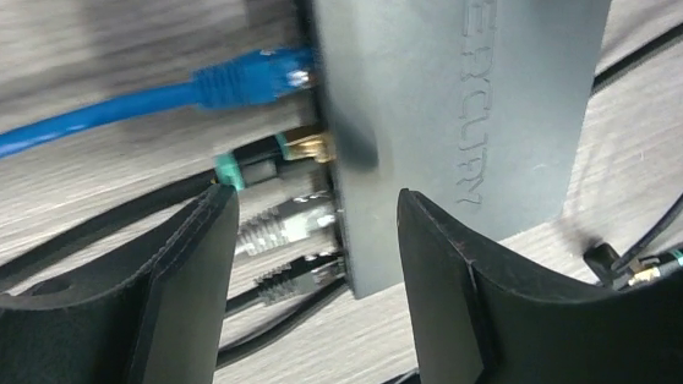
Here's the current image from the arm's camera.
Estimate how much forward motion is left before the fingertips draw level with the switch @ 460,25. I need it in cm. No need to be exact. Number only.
3
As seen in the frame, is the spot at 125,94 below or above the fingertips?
above
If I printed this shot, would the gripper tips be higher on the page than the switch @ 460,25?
no
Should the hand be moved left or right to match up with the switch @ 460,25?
right
